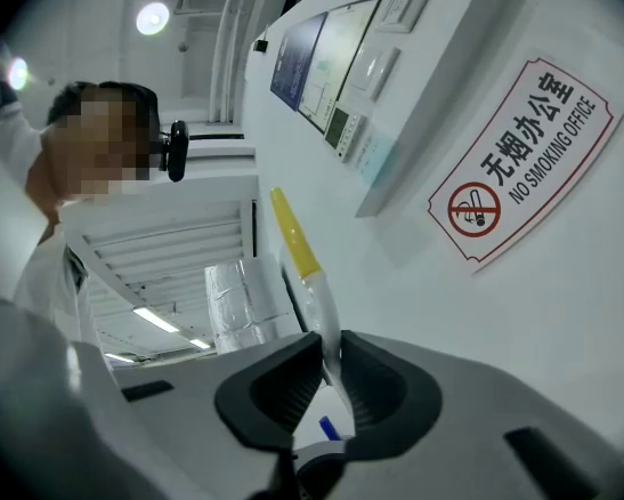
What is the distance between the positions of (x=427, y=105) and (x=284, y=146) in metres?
0.673

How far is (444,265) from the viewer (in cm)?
19.9

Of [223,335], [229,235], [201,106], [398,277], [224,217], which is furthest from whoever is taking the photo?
[201,106]

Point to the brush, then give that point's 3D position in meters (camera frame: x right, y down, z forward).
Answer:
(308,285), at (-0.002, 0.021, 0.099)

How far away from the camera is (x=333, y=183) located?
0.416 m

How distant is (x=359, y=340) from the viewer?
8.4 centimetres

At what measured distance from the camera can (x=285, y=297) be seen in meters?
0.786

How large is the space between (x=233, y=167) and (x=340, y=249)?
1259 millimetres

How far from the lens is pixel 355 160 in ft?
0.857

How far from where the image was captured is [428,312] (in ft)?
0.749

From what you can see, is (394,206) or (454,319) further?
(394,206)

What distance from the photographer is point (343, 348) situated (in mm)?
92

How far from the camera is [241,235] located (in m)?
2.065

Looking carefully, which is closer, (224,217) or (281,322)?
(281,322)

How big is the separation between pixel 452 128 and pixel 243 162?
4.927 ft

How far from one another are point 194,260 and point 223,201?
1.213m

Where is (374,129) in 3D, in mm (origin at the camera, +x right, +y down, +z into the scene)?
(89, -177, 210)

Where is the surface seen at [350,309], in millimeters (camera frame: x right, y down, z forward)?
(99, 156, 425)
